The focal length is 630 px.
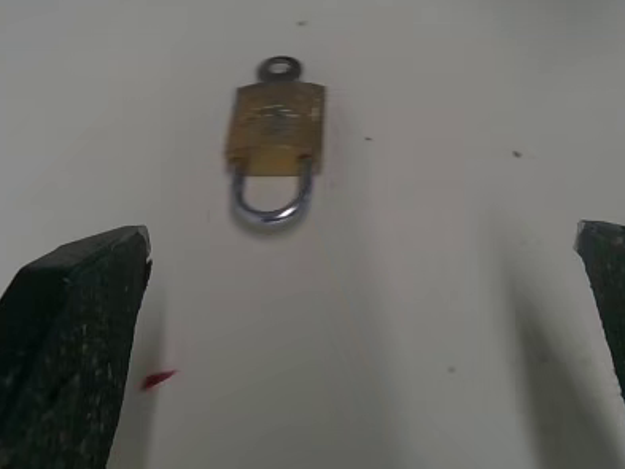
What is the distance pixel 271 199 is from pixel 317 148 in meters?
0.016

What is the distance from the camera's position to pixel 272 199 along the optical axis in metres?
0.150

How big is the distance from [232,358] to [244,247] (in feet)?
0.087

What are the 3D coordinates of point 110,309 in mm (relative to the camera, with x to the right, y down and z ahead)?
(-27, 10, 86)

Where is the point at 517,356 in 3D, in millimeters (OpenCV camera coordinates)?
(40, 24, 125)

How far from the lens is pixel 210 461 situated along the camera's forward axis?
117 mm

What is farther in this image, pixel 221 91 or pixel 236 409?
pixel 221 91

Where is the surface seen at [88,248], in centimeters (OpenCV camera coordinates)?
(-3.1, 0.2, 8.7)

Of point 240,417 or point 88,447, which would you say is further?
point 240,417

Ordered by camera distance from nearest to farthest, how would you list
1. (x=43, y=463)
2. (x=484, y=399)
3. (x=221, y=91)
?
(x=43, y=463) → (x=484, y=399) → (x=221, y=91)

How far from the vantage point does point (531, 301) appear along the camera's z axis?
13.1cm

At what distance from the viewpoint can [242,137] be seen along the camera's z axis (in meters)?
0.149

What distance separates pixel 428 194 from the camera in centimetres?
14.7

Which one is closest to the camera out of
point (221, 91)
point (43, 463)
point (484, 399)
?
point (43, 463)

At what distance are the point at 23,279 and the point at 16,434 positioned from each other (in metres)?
0.020

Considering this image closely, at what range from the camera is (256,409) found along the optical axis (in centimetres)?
12.3

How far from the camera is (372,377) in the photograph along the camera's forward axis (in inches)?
4.93

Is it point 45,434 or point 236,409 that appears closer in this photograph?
point 45,434

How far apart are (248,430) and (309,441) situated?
0.45 inches

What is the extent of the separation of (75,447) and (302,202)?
0.275 ft

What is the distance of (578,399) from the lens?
0.391ft

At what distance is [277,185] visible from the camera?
15.2cm

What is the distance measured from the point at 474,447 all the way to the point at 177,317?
6.4 cm
